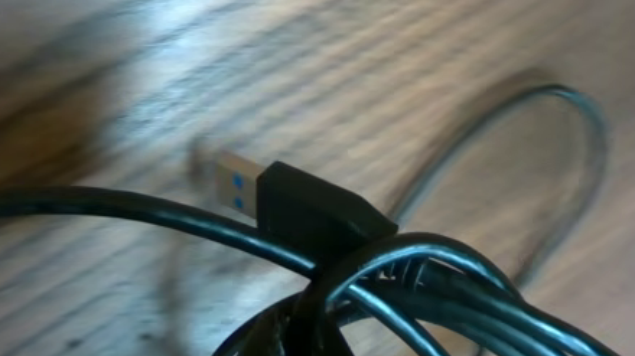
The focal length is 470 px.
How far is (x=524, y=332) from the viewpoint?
0.091 meters

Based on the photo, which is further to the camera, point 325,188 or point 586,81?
point 586,81

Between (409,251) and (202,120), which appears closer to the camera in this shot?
(409,251)

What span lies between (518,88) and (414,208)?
0.191 feet

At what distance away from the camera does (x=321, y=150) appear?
13.6 centimetres

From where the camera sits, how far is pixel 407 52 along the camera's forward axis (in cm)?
14.2

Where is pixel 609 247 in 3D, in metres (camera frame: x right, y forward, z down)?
(0.134, 0.219, 0.032)

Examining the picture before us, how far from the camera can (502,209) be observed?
0.585ft

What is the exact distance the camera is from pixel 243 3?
0.115 m

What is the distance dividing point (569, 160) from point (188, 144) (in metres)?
0.152

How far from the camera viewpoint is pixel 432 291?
9.3 cm

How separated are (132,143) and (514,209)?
0.140 metres

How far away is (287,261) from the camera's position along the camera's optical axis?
94 millimetres

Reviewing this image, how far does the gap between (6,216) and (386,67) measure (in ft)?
0.347

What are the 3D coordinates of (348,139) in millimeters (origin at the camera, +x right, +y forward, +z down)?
(9, 139, -12)

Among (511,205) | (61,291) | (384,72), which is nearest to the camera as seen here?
(61,291)

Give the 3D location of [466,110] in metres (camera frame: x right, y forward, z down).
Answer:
(0.050, 0.158, -0.023)

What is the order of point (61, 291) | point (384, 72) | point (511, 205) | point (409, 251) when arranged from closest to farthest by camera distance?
point (409, 251) → point (61, 291) → point (384, 72) → point (511, 205)

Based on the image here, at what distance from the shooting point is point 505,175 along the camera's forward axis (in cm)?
17.5

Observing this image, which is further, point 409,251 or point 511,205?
point 511,205

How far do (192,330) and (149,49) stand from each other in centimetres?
7.6

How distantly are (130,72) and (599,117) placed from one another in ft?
0.593

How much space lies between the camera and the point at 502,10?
15.6cm
